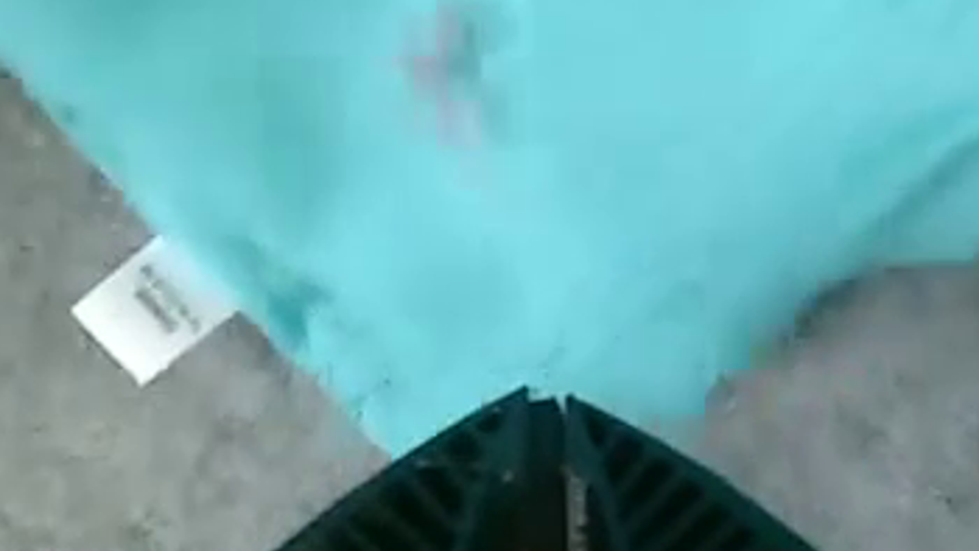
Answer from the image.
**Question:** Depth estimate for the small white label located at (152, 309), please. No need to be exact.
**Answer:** 20 cm

